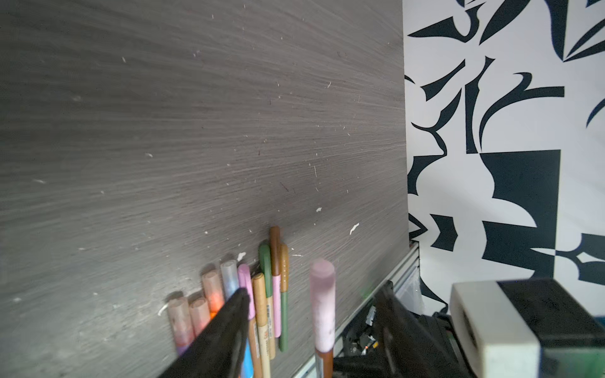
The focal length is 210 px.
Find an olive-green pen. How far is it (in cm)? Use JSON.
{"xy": [284, 260], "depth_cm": 27.4}
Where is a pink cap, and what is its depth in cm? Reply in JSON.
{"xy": [242, 269], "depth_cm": 23.4}
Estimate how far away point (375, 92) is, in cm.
46.2
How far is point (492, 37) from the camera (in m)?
0.491
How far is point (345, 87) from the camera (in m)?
0.383
